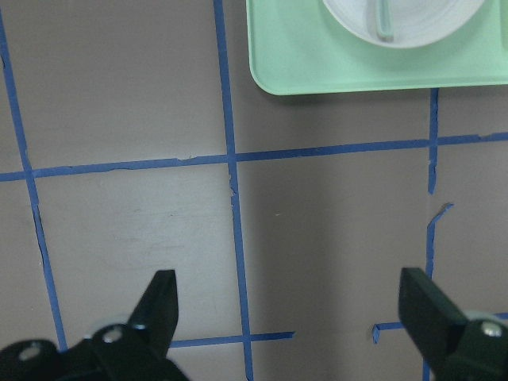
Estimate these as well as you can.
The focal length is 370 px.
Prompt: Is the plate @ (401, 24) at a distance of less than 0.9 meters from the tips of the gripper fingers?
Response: Yes.

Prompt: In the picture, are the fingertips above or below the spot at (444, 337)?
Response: Above.

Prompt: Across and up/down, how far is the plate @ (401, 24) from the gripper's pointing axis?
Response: Right: 0.137 meters; up: 0.165 meters.

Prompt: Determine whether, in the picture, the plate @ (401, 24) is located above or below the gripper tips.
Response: Above.

